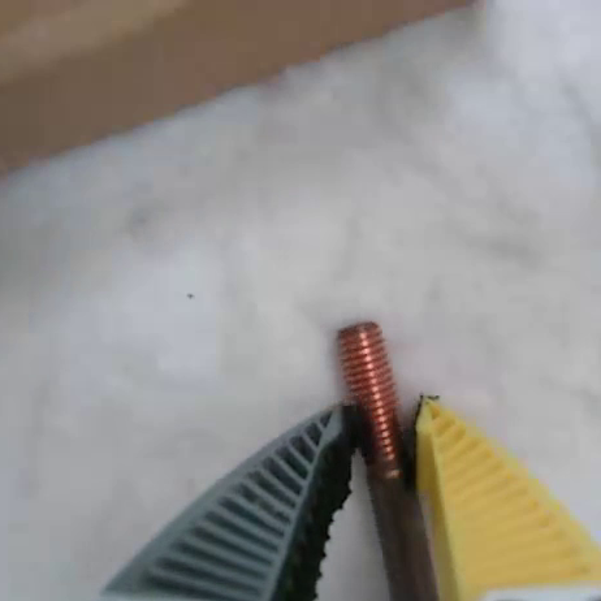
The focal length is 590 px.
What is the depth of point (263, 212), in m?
0.118
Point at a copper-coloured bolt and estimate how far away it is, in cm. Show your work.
Pixel: (372, 390)
Edge pixels: (353, 325), (396, 476)
Apparent span = √((396 - 353)² + (476 - 325)²) = 157 px
True span ≈ 3.1 cm
Depth = focal length × true span / apparent span = 590 × 3.1 / 157 = 11.6 cm
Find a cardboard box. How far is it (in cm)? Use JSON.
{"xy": [122, 78], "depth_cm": 8.6}
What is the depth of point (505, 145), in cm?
11.9
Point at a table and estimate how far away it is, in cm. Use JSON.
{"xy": [591, 260], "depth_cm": 12.2}
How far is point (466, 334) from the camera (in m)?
0.122
